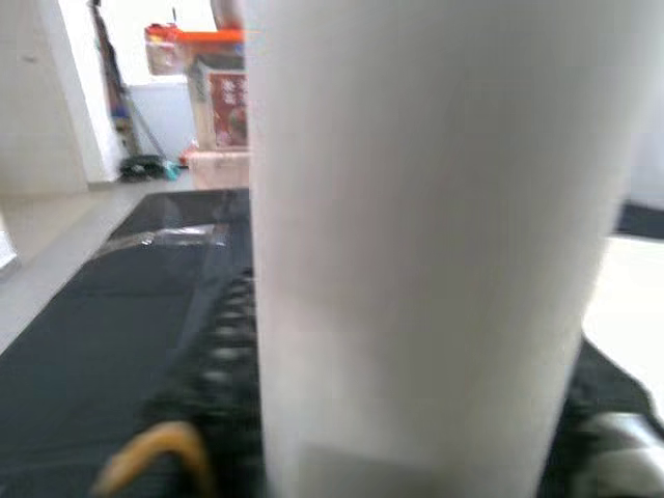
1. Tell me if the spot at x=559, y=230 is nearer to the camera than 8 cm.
Yes
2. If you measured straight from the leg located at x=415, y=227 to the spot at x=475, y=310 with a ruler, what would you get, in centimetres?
1.2 cm or so.
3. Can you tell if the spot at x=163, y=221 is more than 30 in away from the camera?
No
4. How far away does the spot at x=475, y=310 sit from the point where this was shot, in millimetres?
Somewhere near 45 mm.
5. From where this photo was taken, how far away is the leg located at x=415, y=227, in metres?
Around 0.041 m.
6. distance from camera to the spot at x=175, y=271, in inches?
The depth is 17.7 in.
